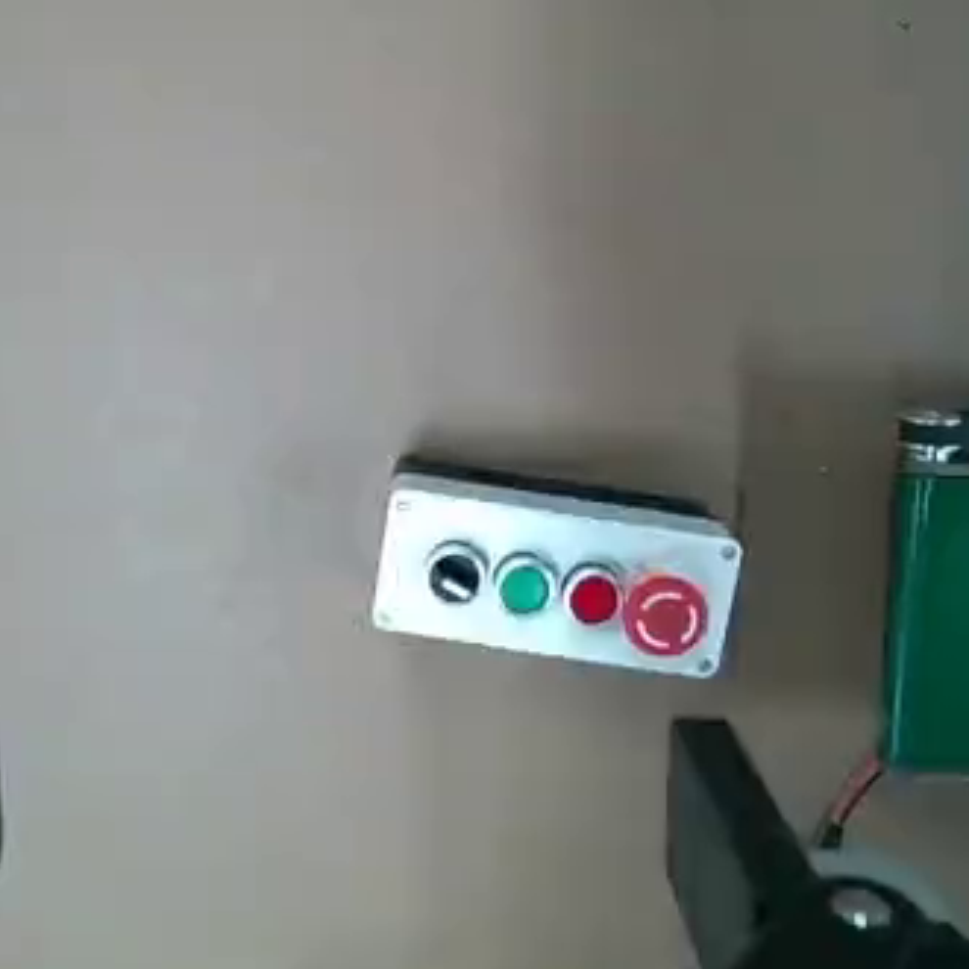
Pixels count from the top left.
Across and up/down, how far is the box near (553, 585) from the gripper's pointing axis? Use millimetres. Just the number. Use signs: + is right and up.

(74, -101)

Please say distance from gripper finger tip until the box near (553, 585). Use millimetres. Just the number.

394

